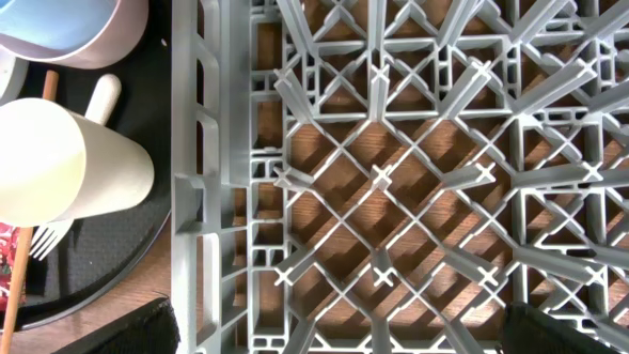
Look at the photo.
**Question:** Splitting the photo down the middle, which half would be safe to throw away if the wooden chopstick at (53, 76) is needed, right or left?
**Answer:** right

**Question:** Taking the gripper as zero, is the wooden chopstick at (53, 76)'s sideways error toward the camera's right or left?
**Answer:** left

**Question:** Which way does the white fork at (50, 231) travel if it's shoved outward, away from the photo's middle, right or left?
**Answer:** left

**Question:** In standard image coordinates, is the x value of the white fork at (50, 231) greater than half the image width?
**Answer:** no

